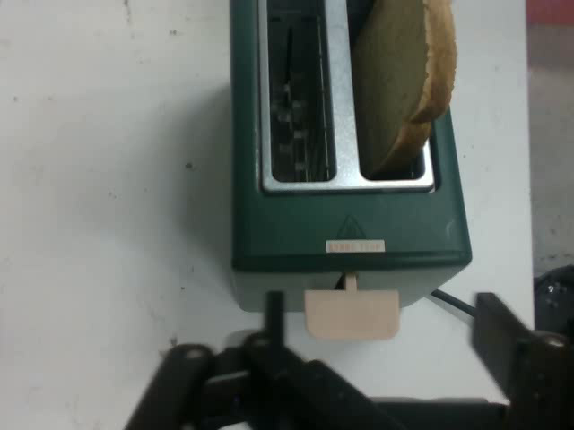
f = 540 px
What is the direct line distance between the bread at (x=401, y=77) and the spot at (x=165, y=122)? (Unit: cm) Use a full sentence.
Measured point to point, the bread at (x=401, y=77) and the spot at (x=165, y=122) are 24.7 centimeters apart.

Measure the toaster at (x=350, y=235) to the spot at (x=557, y=172), straight line. (Unit: cm) Use a full sentence.
The toaster at (x=350, y=235) and the spot at (x=557, y=172) are 131.2 centimeters apart.

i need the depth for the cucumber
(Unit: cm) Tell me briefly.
I can't spot any cucumber.

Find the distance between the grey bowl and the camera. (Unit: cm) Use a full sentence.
This image doesn't seem to have a grey bowl in it.

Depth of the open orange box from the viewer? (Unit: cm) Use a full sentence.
I don't see any open orange box in this image.

Give a pixel on the lever, and its distance along the optical axis in cm.
(x=352, y=313), 27.9 centimeters

